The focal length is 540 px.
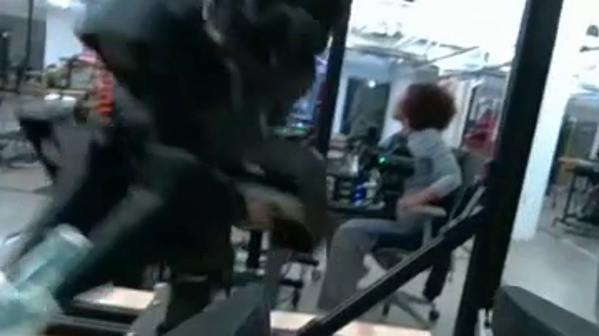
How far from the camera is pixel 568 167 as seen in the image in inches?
185.80

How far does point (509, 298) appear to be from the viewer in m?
0.094

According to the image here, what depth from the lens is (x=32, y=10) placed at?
504.8 cm

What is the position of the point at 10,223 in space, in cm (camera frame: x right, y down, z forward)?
(-181.0, 35.9, 351.1)

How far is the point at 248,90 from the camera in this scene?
0.874 feet

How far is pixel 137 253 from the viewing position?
0.759 feet

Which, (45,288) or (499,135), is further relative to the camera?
(499,135)

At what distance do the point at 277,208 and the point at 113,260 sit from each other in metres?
0.076

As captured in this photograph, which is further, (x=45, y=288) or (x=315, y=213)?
(x=315, y=213)

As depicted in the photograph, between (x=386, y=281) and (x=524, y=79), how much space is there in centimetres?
28.9

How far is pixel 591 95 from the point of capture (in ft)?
15.140

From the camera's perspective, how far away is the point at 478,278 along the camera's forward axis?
645mm

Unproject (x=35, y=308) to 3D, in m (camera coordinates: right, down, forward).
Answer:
(-0.100, 0.054, 0.208)

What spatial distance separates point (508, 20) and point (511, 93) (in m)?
4.377

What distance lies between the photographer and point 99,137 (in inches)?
10.30

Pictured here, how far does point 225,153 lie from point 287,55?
0.055 m

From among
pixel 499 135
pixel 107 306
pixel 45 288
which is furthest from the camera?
pixel 107 306

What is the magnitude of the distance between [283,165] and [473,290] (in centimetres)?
47.1

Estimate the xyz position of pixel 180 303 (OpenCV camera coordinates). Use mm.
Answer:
(-148, 170, 674)

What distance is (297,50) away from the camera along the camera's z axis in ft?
0.813

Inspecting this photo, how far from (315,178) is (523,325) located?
0.178m

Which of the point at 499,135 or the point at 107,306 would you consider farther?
the point at 107,306

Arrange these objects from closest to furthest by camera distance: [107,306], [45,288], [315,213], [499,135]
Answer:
1. [45,288]
2. [315,213]
3. [499,135]
4. [107,306]
